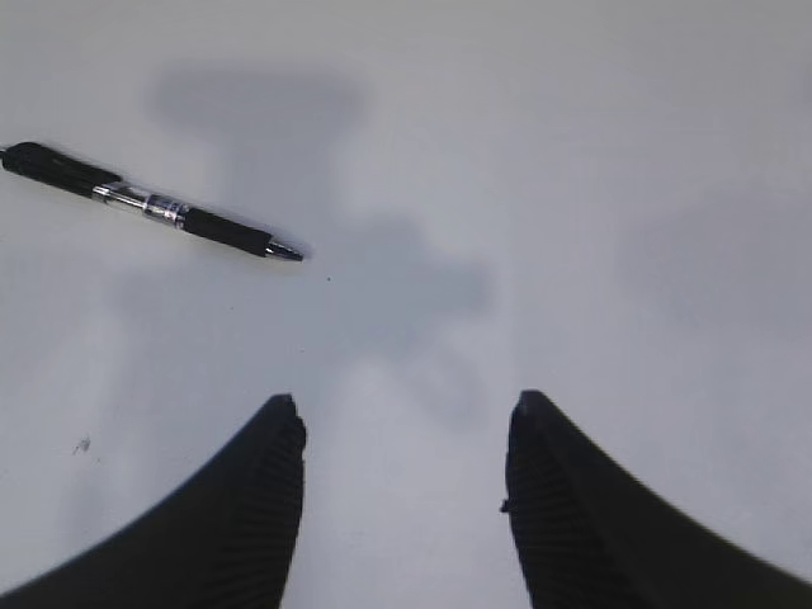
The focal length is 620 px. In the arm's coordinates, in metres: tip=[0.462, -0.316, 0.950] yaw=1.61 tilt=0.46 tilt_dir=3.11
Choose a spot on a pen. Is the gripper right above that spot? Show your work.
Pen: at (29, 159)
Spot straight below the gripper: (381, 346)
Gap right in the picture ≈ -0.157 m
Gap up in the picture ≈ 0.084 m
Picture right, in the arm's axes = (cos(yaw), sin(yaw)) = (cos(1.61), sin(1.61)) = (-0.039, 0.999)
Picture up, in the arm's axes = (-sin(yaw), cos(yaw)) = (-0.999, -0.039)
Move = gap right × picture right + gap up × picture up = -0.157 × (-0.039, 0.999) + 0.084 × (-0.999, -0.039) = (-0.078, -0.160) m
Target = tip + move = (0.462, -0.316) + (-0.078, -0.160) = (0.384, -0.476) m
Distance to move = √((-0.078)² + (-0.160)²) = 0.178 m
Lined up (within 0.02 m)? 0.178 ≥ 0.02, so no
